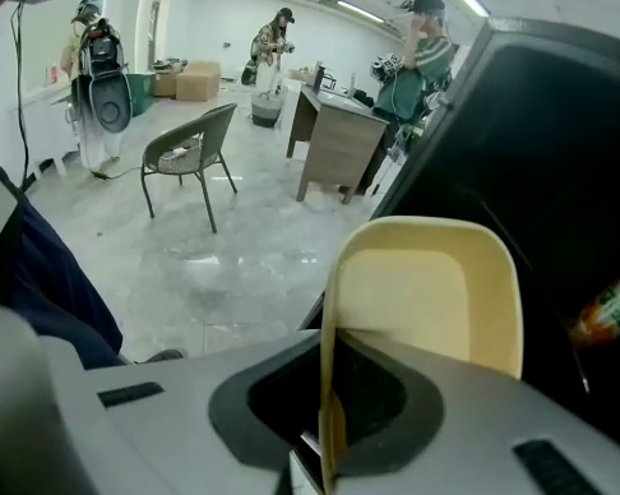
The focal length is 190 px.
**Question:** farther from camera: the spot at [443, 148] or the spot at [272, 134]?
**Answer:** spot at [272, 134]

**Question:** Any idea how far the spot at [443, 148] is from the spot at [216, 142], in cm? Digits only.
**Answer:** 101.7

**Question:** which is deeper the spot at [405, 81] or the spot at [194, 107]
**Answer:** spot at [194, 107]

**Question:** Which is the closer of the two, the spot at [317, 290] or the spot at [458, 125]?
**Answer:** spot at [458, 125]

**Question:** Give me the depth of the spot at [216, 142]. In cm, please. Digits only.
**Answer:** 85.1

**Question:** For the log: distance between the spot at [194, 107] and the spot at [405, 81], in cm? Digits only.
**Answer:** 301.5

